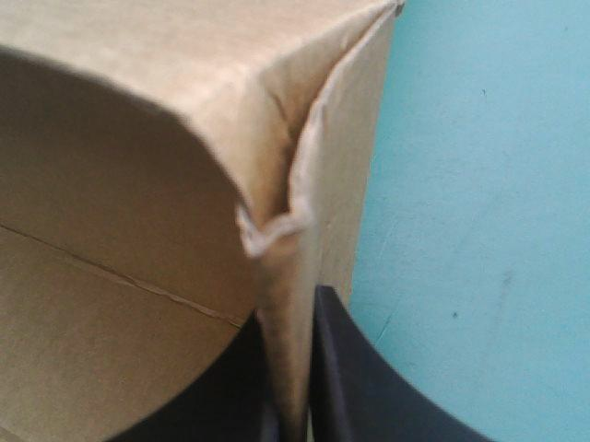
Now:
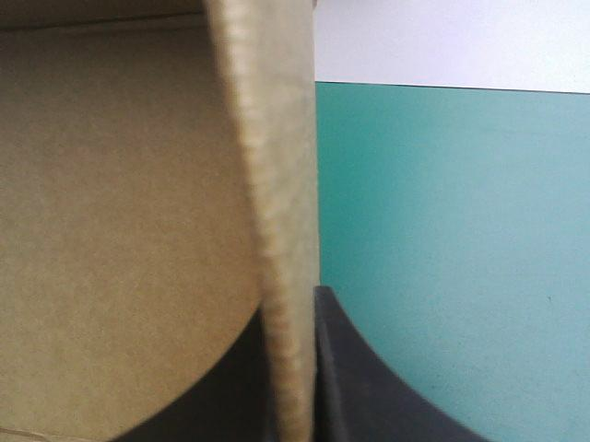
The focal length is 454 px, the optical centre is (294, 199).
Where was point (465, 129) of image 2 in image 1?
out of view
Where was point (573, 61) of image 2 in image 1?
out of view
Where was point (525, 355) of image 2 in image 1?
[460, 135]
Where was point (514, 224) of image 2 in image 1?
[462, 23]
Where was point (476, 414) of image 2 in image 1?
[399, 190]
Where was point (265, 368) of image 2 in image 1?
on the gripper
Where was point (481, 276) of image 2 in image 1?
[421, 69]
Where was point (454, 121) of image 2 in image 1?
out of view
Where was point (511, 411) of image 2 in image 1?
[438, 185]
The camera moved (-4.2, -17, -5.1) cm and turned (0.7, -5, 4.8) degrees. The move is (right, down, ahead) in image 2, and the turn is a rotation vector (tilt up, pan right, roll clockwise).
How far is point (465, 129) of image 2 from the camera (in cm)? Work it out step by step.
In image 1: out of view, so can't triangulate
Depth by eye ≈ 47.6 cm
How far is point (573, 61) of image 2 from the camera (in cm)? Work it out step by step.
In image 1: out of view, so can't triangulate
Depth by eye ≈ 47.1 cm
